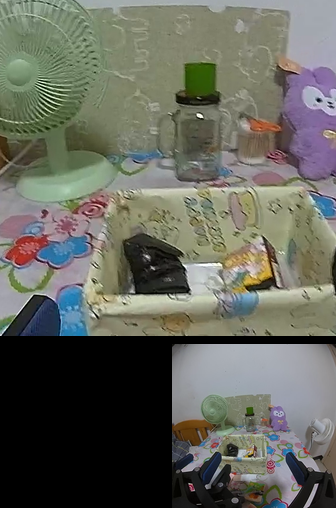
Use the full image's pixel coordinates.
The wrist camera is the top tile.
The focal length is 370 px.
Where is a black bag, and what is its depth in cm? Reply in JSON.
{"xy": [154, 263], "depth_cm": 33.2}
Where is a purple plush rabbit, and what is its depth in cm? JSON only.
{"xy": [325, 124], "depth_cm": 61.1}
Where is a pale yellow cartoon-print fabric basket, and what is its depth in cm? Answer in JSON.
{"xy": [217, 317], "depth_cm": 23.8}
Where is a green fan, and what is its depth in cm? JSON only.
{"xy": [31, 77], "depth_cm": 41.7}
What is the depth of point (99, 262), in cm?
26.7
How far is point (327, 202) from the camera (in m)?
0.55
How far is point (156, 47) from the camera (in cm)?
64.1
